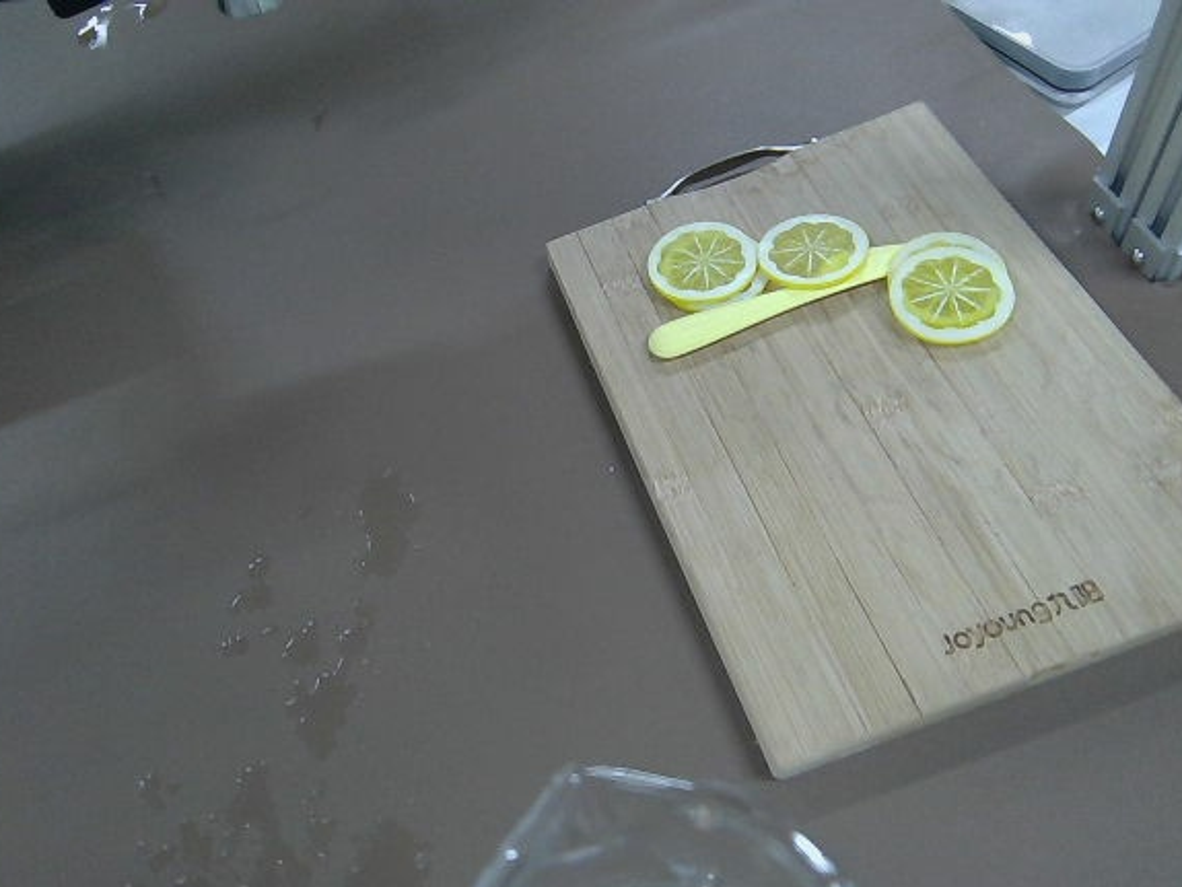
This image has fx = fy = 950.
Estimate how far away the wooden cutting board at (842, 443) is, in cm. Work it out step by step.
Physical span ≈ 23.7 cm
Opposite edges: (660, 513), (1121, 336)
Apparent span = √((1121 − 660)² + (513 − 336)²) = 494 px
Depth = focal length × physical span ÷ apparent span = 950 × 23.7 ÷ 494 = 45.6 cm
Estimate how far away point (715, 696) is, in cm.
42.4
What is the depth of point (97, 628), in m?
0.50
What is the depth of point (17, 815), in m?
0.46
